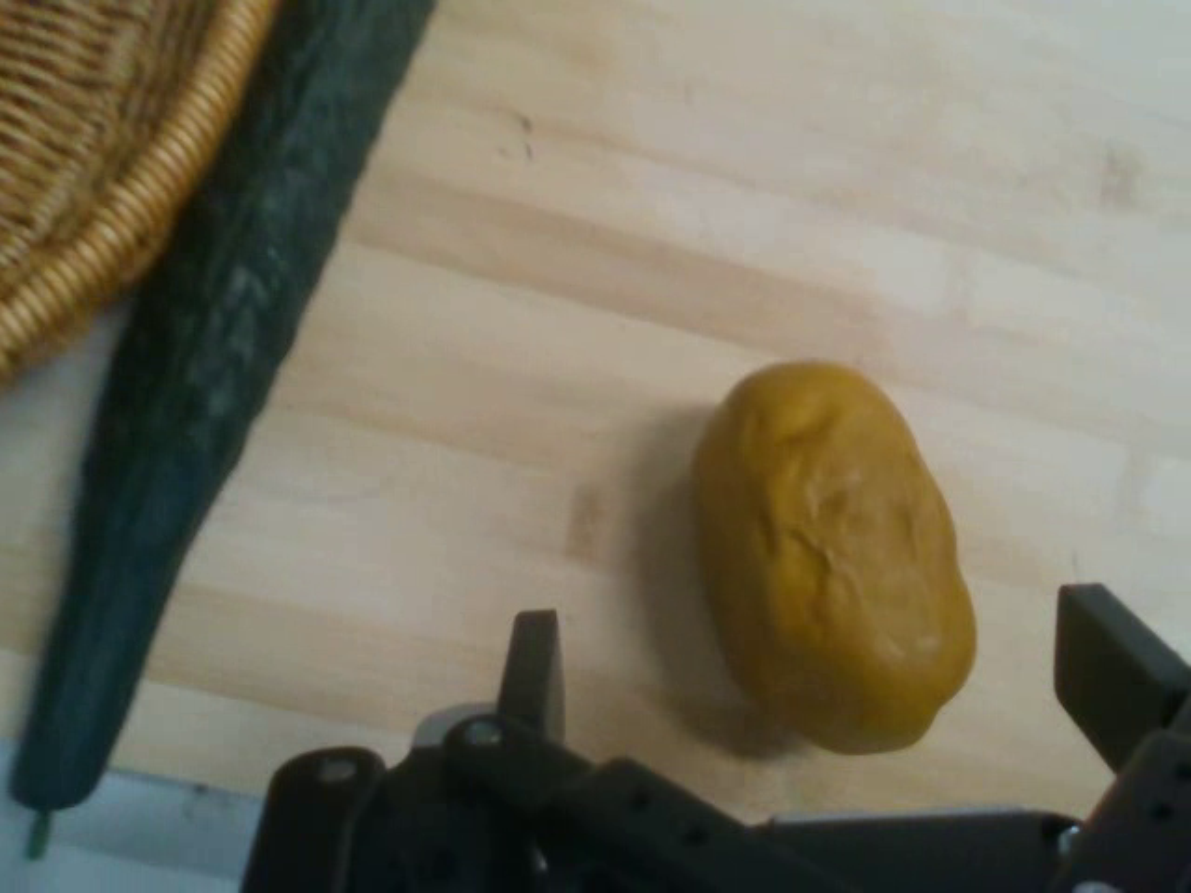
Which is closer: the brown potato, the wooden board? The brown potato.
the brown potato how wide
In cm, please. 5.8cm.
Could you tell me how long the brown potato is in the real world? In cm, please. 9.0cm.
